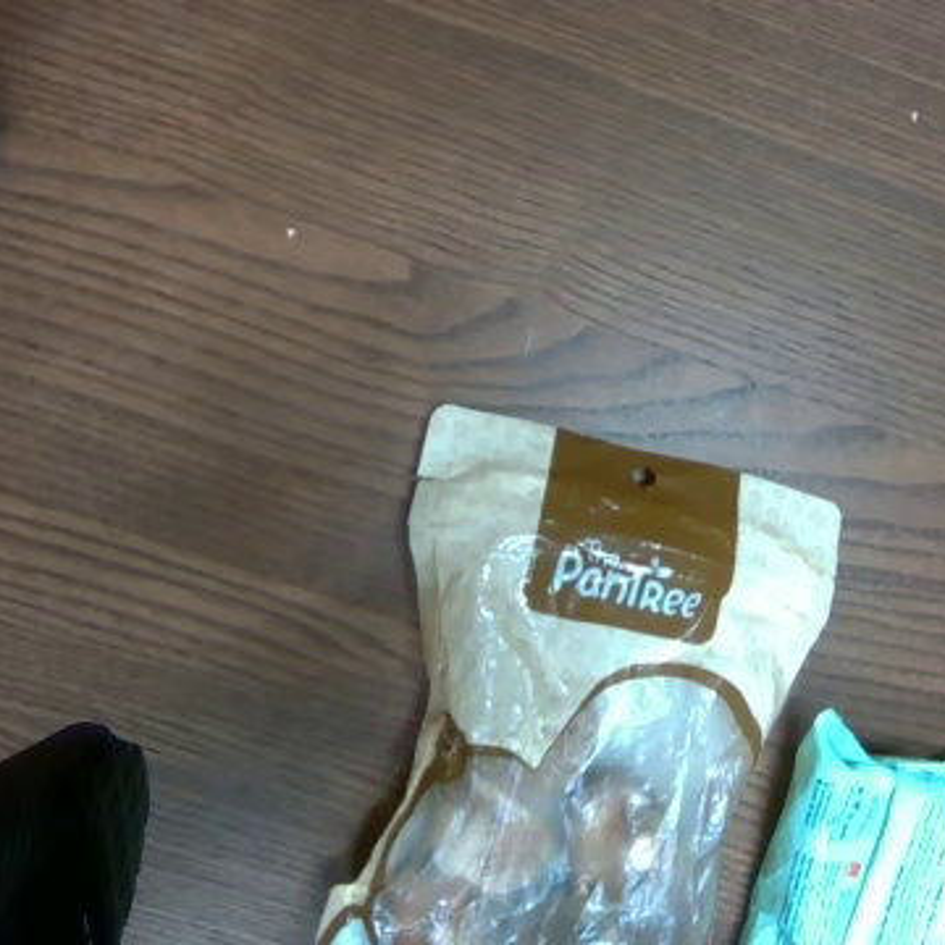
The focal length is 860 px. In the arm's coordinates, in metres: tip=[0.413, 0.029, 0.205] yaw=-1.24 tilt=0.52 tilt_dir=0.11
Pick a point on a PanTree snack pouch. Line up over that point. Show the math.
PanTree snack pouch: at (628, 568)
Going straight down, the gripper lands at: (469, 606)
Error right in the picture ~ 0.053 m
Error up in the picture ~ 0.012 m
Picture right, in the arm's axes = (cos(yaw), sin(yaw)) = (cos(-1.24), sin(-1.24)) = (0.325, -0.946)
Picture up, in the arm's axes = (-sin(yaw), cos(yaw)) = (0.946, 0.325)
Move = error right * picture right + error up * picture up = 0.053 * (0.325, -0.946) + 0.012 * (0.946, 0.325) = (0.029, -0.046) m
Target = tip + move = (0.413, 0.029) + (0.029, -0.046) = (0.442, -0.017) m
Distance to move = sqrt(0.029**2 + (-0.046)**2) = 0.054 m
Lined up already (within 0.02 m)? 0.054 >= 0.02, so no
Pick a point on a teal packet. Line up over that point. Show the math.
Teal packet: at (862, 883)
Going straight down, the gripper lands at: (469, 606)
Error right in the picture ~ 0.134 m
Error up in the picture ~ -0.095 m
Picture right, in the arm's axes = (cos(yaw), sin(yaw)) = (cos(-1.24), sin(-1.24)) = (0.325, -0.946)
Picture up, in the arm's axes = (-sin(yaw), cos(yaw)) = (0.946, 0.325)
Move = error right * picture right + error up * picture up = 0.134 * (0.325, -0.946) + (-0.095) * (0.946, 0.325) = (-0.046, -0.158) m
Target = tip + move = (0.413, 0.029) + (-0.046, -0.158) = (0.367, -0.129) m
Distance to move = sqrt((-0.046)**2 + (-0.158)**2) = 0.165 m
Lined up already (within 0.02 m)? 0.165 >= 0.02, so no
